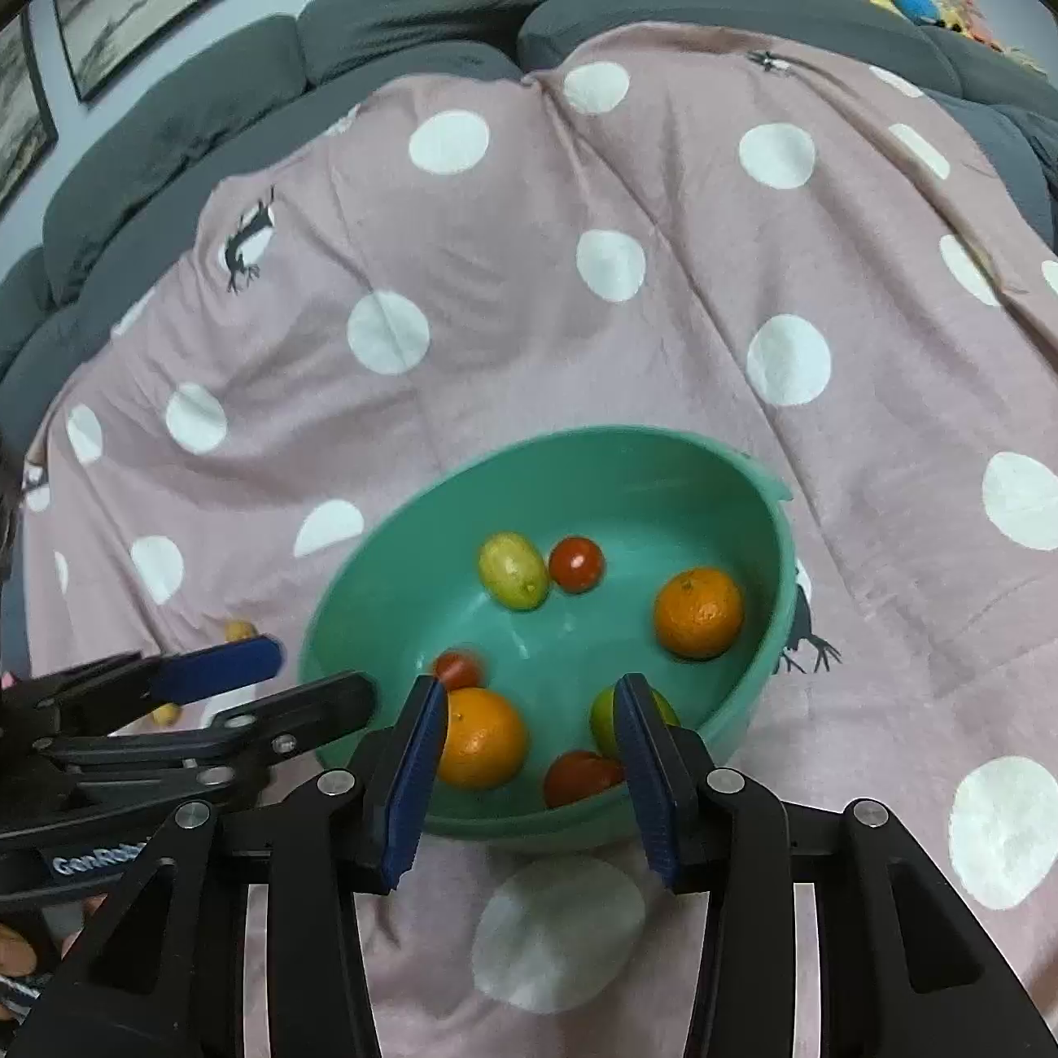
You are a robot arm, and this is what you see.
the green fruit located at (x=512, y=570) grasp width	4.6 cm.
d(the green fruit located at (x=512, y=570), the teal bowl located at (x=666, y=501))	8.9 cm.
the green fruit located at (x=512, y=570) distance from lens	26.9 cm.
